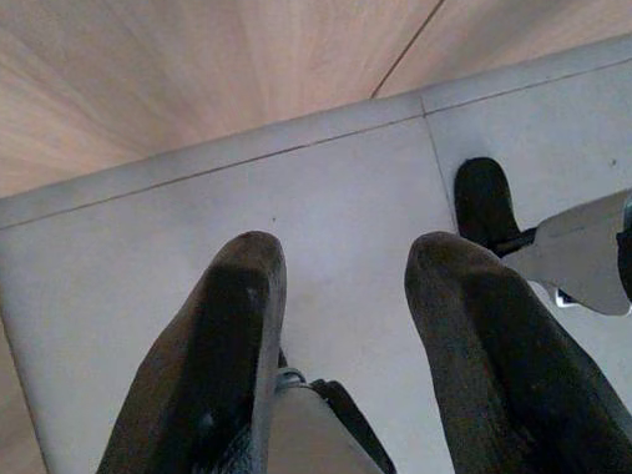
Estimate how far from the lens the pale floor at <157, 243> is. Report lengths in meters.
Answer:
0.616
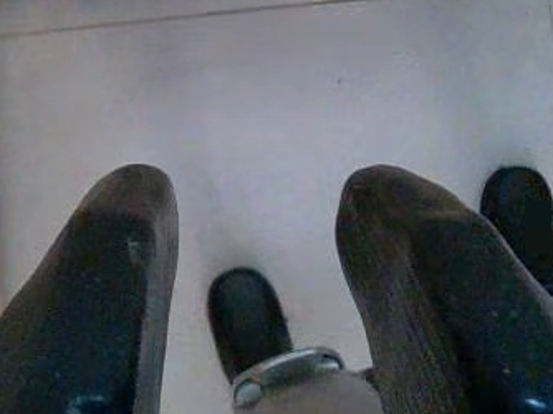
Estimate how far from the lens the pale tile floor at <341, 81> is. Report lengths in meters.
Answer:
0.655
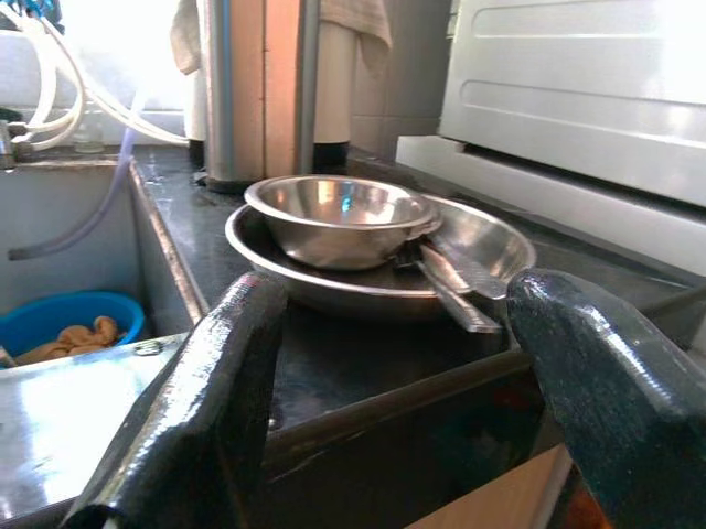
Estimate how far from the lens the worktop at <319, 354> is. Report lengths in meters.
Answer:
0.194
